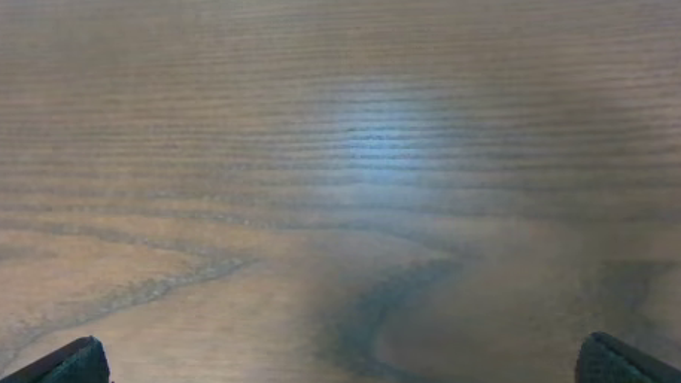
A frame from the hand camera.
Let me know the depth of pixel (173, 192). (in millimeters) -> 212 mm
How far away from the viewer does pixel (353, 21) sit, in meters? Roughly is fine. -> 0.25 m
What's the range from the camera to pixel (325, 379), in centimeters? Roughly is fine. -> 17 cm
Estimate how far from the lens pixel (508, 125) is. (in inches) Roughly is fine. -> 8 in
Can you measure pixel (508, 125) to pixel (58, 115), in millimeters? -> 216 mm
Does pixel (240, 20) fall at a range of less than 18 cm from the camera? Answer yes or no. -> no
